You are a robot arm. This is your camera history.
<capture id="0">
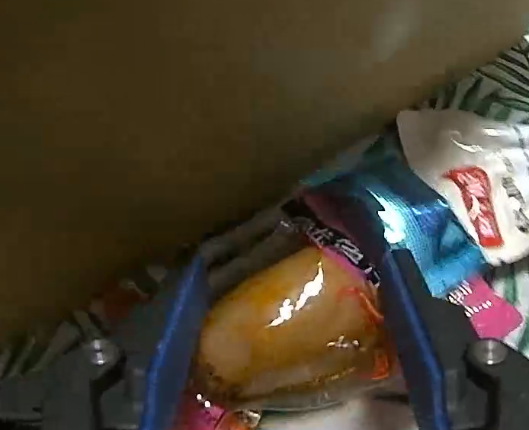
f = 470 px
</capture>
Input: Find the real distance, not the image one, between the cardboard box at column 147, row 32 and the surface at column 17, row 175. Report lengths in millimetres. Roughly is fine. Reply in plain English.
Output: The vector from the cardboard box at column 147, row 32 to the surface at column 17, row 175 has a length of 41 mm.
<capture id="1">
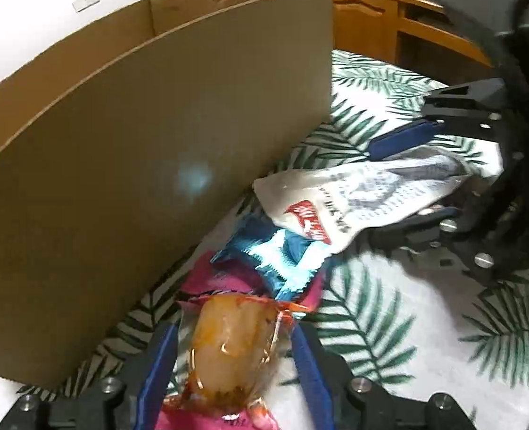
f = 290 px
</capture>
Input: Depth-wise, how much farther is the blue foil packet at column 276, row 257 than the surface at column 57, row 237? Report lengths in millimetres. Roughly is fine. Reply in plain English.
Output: With the surface at column 57, row 237 set to zero depth, the blue foil packet at column 276, row 257 sits at 54 mm.
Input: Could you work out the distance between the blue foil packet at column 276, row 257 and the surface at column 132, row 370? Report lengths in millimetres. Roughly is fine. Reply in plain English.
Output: The Euclidean distance from the blue foil packet at column 276, row 257 to the surface at column 132, row 370 measures 90 mm.
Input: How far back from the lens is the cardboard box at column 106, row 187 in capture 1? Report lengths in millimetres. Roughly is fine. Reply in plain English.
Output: The cardboard box at column 106, row 187 in capture 1 lies at roughly 104 mm from the camera.
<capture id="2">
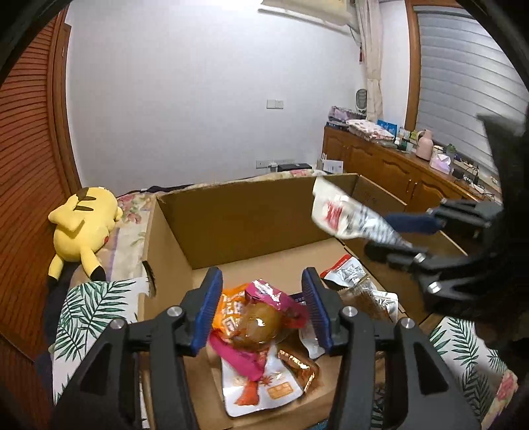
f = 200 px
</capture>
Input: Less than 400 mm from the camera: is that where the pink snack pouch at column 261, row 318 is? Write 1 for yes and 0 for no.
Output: 1
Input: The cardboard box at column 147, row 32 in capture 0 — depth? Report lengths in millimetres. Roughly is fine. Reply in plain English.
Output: From where the picture was taken, the cardboard box at column 147, row 32 in capture 0 is about 81 mm away.
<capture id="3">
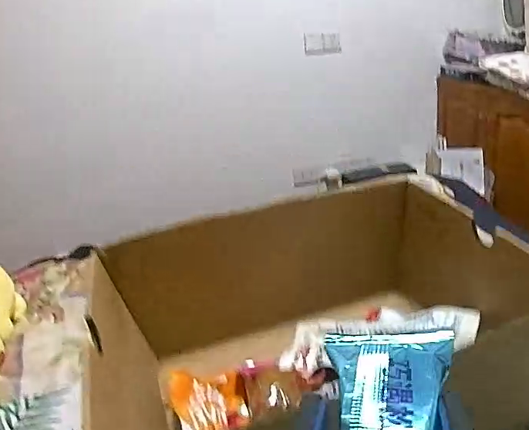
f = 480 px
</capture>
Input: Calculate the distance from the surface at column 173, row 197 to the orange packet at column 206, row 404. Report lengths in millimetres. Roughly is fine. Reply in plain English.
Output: The distance separating the surface at column 173, row 197 and the orange packet at column 206, row 404 is roughly 1786 mm.
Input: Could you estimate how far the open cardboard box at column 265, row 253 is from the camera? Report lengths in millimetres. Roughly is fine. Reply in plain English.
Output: The camera sees the open cardboard box at column 265, row 253 at a depth of 437 mm.
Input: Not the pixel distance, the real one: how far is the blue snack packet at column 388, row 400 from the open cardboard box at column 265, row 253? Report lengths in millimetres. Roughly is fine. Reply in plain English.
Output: The Euclidean distance from the blue snack packet at column 388, row 400 to the open cardboard box at column 265, row 253 measures 332 mm.
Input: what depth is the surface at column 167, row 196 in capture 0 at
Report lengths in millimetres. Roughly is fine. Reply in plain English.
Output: The surface at column 167, row 196 in capture 0 is at a depth of 131 mm.
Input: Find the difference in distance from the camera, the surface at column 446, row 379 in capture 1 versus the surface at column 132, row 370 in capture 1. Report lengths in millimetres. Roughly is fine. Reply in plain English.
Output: The depth offset of the surface at column 446, row 379 in capture 1 relative to the surface at column 132, row 370 in capture 1 is 36 mm.
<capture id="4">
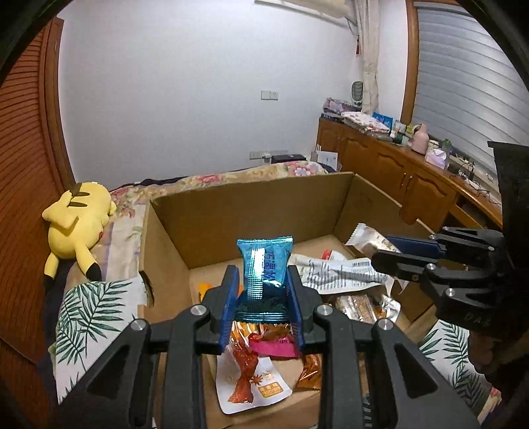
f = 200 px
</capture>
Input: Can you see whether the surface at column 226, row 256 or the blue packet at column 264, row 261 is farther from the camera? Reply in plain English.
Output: When the surface at column 226, row 256 and the blue packet at column 264, row 261 are compared by camera distance, the farther is the surface at column 226, row 256.
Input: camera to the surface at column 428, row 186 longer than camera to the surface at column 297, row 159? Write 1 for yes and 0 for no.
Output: 0
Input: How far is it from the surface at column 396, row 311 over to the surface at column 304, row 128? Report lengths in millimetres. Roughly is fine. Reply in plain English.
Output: A straight line from the surface at column 396, row 311 to the surface at column 304, row 128 would be 2095 mm long.
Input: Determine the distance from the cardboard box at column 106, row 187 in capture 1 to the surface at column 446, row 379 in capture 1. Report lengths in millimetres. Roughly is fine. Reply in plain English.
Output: Straight-line distance, the cardboard box at column 106, row 187 in capture 1 to the surface at column 446, row 379 in capture 1: 187 mm.
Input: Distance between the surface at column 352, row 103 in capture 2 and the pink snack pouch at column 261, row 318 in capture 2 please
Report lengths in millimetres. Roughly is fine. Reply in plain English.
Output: Between the surface at column 352, row 103 in capture 2 and the pink snack pouch at column 261, row 318 in capture 2, the distance is 2471 mm.
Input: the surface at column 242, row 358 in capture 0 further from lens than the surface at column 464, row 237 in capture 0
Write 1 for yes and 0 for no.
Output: 0
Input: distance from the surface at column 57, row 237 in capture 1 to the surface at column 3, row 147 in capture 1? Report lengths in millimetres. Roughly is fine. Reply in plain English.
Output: The 3D distance between the surface at column 57, row 237 in capture 1 and the surface at column 3, row 147 in capture 1 comes to 45 mm.
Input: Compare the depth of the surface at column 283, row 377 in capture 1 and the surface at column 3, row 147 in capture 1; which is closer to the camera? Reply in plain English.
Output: Measured from the camera, the closer of the surface at column 283, row 377 in capture 1 and the surface at column 3, row 147 in capture 1 is the surface at column 3, row 147 in capture 1.
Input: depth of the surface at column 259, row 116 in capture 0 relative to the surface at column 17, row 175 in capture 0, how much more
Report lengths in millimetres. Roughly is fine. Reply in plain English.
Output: Along the optical axis, the surface at column 259, row 116 in capture 0 is offset behind the surface at column 17, row 175 in capture 0 by 37 mm.
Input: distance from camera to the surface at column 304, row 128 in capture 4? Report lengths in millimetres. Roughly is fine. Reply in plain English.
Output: The estimated depth of the surface at column 304, row 128 in capture 4 from the camera is 1981 mm.
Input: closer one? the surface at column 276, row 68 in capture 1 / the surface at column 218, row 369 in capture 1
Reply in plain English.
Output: Comparing how far the surface at column 276, row 68 in capture 1 and the surface at column 218, row 369 in capture 1 are from the camera, the nearer is the surface at column 218, row 369 in capture 1.
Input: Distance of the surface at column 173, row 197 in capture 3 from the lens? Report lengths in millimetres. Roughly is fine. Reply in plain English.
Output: The distance from the camera to the surface at column 173, row 197 in capture 3 is 2090 mm.
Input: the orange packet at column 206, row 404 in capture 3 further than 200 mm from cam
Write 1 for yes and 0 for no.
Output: 1
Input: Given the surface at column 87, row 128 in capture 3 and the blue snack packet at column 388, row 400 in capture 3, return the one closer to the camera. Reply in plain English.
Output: Weighing the surface at column 87, row 128 in capture 3 against the blue snack packet at column 388, row 400 in capture 3 for camera distance, the nearer is the blue snack packet at column 388, row 400 in capture 3.
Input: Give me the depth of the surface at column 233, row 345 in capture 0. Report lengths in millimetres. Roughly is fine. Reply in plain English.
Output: The estimated depth of the surface at column 233, row 345 in capture 0 from the camera is 118 mm.
